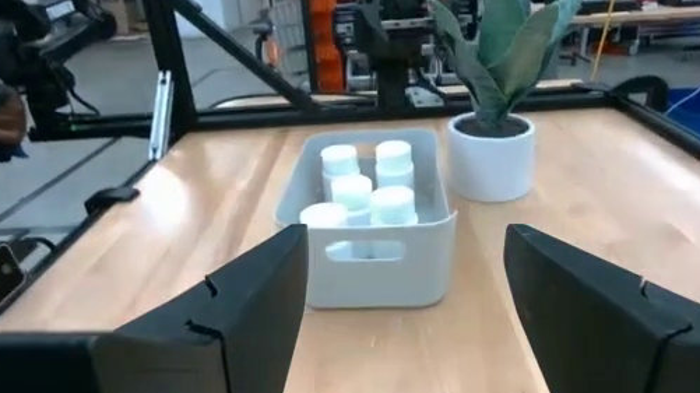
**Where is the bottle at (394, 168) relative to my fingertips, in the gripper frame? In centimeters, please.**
The hand-frame displacement from the fingertips to the bottle at (394, 168) is 2.0 centimeters right, 9.6 centimeters down and 29.9 centimeters forward.

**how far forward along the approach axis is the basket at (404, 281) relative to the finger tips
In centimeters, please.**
About 18.8 centimeters, forward only.

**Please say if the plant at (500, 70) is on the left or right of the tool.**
I'm going with right.

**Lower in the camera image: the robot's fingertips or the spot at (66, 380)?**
In the camera image, the spot at (66, 380) appears lower than the robot's fingertips.

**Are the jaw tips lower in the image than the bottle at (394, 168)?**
Yes.

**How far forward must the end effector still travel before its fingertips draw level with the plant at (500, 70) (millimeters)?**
353 millimeters forward.

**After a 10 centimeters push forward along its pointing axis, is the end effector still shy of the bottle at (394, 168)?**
Yes.

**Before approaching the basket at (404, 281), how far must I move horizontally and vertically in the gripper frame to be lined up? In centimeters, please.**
Move the gripper 2.1 centimeters right and 14.4 centimeters down.

